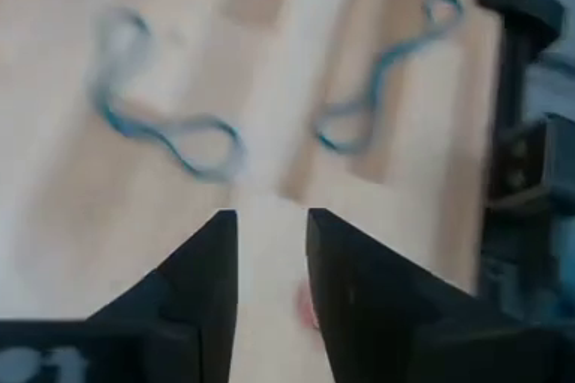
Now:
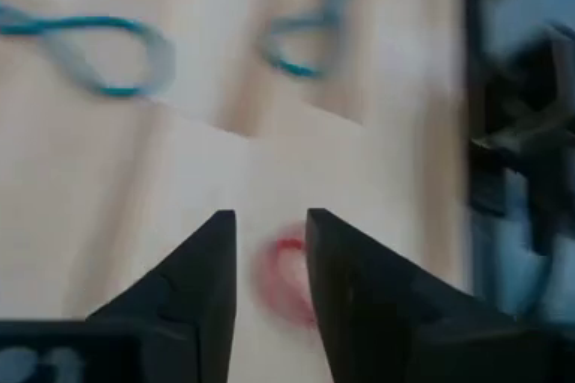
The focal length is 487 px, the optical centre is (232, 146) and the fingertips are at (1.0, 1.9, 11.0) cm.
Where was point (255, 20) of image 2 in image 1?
[310, 107]
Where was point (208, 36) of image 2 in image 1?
[273, 124]
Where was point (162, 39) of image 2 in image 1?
[239, 130]
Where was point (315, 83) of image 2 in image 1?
[355, 155]
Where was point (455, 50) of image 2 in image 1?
[487, 116]
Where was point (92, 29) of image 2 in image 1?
[190, 126]
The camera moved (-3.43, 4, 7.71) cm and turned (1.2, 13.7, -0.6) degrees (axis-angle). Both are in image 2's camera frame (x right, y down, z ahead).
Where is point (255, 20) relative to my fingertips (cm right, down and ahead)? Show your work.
In image 1: (310, 107)
Lens distortion: small
With the camera's turn undone = (310, 107) rotated by (-1.2, -13.7, 0.6) degrees = (193, 118)
Shift in y = 118 − 20 = 98 px
Pixels from centre = 118 − 146 = -28 px
Depth = (focal length × move down − pixels from centre × move ahead) / shift = (487 × 4 − (-28) × 7.71) / 98 = (1948 − (-215.88)) / 98 = 2163.88 / 98 = 22.1 cm
Right of the camera = (x − centre x) × depth / focal length = (255 − 232) × 22.1 / 487 = 1.0 cm
Down from the camera = (y − centre y) × depth / focal length = (20 − 146) × 22.1 / 487 = -5.7 cm
Offset = (right, down, depth) − fingertips = (1.0, -5.7, 22.1) − (1.0, 1.9, 11.0) = (0.0, -7.6, 11.1) cm
Is that point where the fingertips would close? no
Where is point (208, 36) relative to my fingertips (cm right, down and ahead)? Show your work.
In image 1: (273, 124)
Lens distortion: small
With the camera's turn undone = (273, 124) rotated by (-1.2, -13.7, 0.6) degrees = (156, 134)
Shift in y = 134 − 36 = 98 px
Pixels from centre = 134 − 146 = -12 px
Depth = (focal length × move down − pixels from centre × move ahead) / shift = (487 × 4 − (-12) × 7.71) / 98 = (1948 − (-92.52)) / 98 = 2040.52 / 98 = 20.8 cm
Right of the camera = (x − centre x) × depth / focal length = (208 − 232) × 20.8 / 487 = -1.0 cm
Down from the camera = (y − centre y) × depth / focal length = (36 − 146) × 20.8 / 487 = -4.7 cm
Offset = (right, down, depth) − fingertips = (-1.0, -4.7, 20.8) − (1.0, 1.9, 11.0) = (-2.0, -6.6, 9.8) cm
Is that point where the fingertips would close? no
